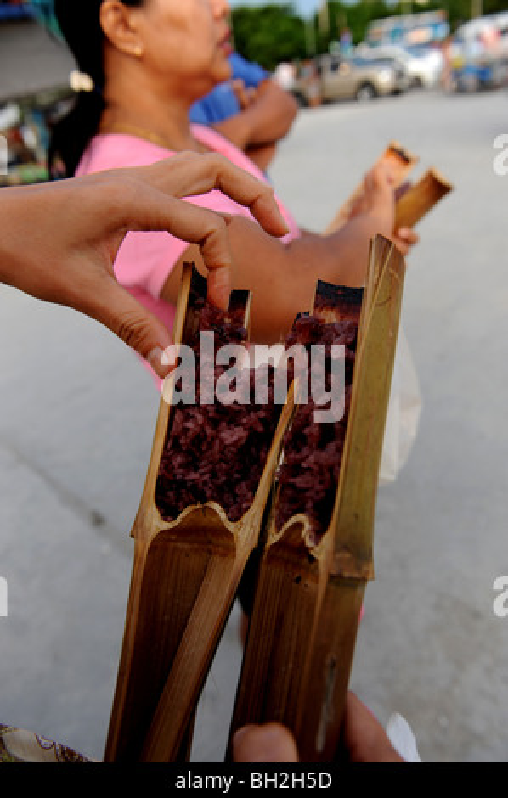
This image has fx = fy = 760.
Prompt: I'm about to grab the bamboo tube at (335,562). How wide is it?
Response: about 5.5 cm

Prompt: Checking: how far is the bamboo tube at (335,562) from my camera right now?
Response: about 38.2 cm

